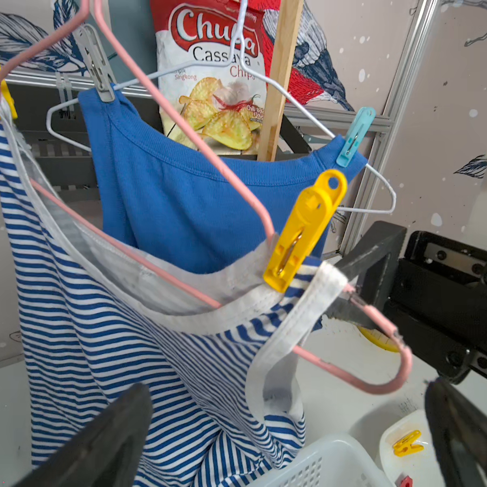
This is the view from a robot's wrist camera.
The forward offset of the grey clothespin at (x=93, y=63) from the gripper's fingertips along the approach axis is 8.7 in.
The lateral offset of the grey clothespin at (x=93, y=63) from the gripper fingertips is 6.7 in to the left.
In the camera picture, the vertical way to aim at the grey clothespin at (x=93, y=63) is up.
